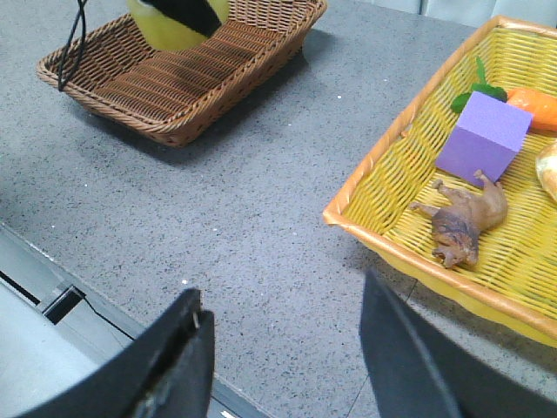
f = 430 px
Does the end effector need a leftward or rightward shift to align with the carrot near (535, 108)? Use a full sentence. Compared with the jaws, the carrot near (535, 108) is off to the right.
Where is the roll near (170, 26) relative to my fingertips, in my own frame? (Unit: centimeters) Use a full sentence. Your fingertips get to the roll near (170, 26) if you move the hand 12.0 cm left, 8.2 cm up and 40.1 cm forward.
Distance between end-effector fingertips and the purple block near (483, 134)? (Unit: centimeters) Reply in plain English. Straight-line range from the fingertips to the purple block near (483, 134): 34.7 cm.
From the jaws, how far left or right is the toy lion near (466, 222)? (Unit: centimeters) Use a full sentence. Measured sideways from the fingers, the position of the toy lion near (466, 222) is 15.5 cm right.
How far ahead of the fingertips is the carrot near (535, 108), measured along the gripper's pointing direction? (Unit: centimeters) Use a full sentence. The axial distance from the jaws to the carrot near (535, 108) is 36.2 cm.
